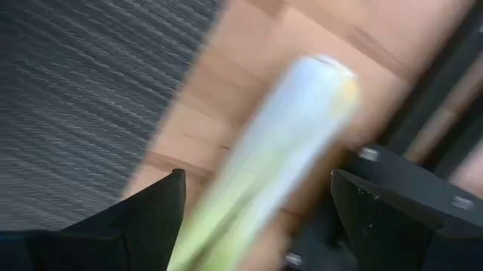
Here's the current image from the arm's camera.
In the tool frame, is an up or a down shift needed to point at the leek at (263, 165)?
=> down
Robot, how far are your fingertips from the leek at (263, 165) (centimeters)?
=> 5.6 centimetres
